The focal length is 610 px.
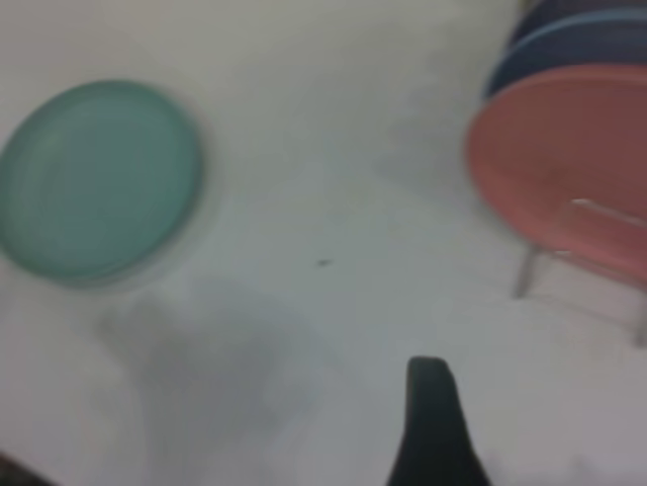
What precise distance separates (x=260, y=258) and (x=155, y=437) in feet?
0.530

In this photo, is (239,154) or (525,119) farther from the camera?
(239,154)

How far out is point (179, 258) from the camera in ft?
1.749

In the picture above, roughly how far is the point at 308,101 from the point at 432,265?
199 millimetres

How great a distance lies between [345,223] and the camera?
0.513 meters

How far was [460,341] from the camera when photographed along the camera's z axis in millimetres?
454

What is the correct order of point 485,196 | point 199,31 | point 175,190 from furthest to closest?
point 199,31 → point 175,190 → point 485,196

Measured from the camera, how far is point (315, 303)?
49.0cm

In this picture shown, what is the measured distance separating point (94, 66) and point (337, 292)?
0.369 m

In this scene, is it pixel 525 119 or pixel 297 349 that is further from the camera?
pixel 297 349

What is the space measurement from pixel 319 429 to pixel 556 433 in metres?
0.162

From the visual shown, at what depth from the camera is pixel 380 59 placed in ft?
1.879

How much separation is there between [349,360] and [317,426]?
53 millimetres

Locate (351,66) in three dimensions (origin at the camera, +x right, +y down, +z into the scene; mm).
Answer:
(31, -170, 577)

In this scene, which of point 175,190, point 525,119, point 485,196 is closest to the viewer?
point 525,119

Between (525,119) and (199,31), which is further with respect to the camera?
(199,31)

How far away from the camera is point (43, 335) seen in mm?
531

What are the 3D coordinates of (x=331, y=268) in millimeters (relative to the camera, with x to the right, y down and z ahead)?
(11, 17, 499)

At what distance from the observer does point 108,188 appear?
22.53 inches

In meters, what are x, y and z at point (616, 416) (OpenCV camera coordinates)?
(0.198, 0.112, 0.412)

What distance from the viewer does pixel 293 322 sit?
0.487m

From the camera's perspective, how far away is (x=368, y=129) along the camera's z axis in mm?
545

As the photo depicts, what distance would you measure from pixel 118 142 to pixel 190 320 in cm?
20.0
